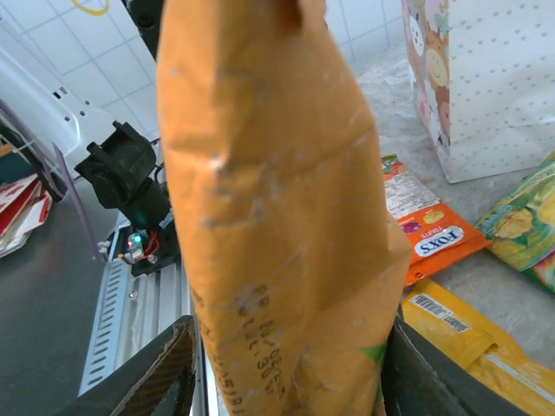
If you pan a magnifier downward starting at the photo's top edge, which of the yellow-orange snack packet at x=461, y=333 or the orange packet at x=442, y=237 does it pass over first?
the orange packet
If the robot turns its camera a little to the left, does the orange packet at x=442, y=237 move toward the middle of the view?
no
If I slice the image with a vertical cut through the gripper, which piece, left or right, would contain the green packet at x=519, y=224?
right
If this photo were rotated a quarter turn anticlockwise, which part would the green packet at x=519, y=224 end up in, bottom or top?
top
